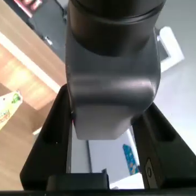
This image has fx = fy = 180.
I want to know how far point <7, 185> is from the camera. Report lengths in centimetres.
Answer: 56.2 cm or so.
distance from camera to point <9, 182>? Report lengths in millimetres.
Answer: I'd estimate 575 mm.
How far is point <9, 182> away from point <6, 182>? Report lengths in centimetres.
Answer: Best guess: 1.6 cm.
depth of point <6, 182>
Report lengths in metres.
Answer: 0.561 m or so.
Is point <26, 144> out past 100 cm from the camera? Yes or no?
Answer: No.
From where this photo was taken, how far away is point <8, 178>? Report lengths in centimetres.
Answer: It's about 57.5 cm away.
